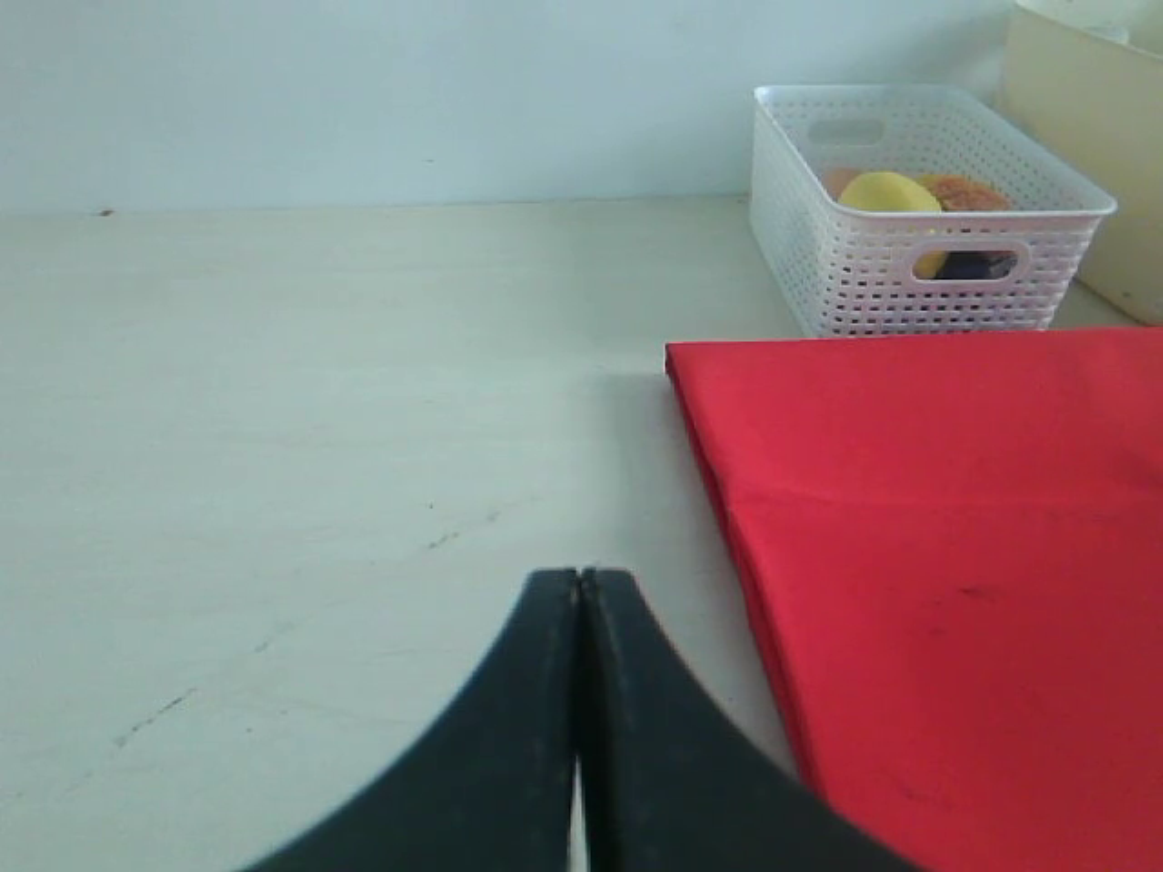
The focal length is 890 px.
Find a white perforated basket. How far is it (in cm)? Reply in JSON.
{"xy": [842, 262], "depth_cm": 46.2}
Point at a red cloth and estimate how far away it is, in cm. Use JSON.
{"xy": [938, 504], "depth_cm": 37.5}
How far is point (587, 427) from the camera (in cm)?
44.6
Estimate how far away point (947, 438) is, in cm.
40.8
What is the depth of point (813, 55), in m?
0.64
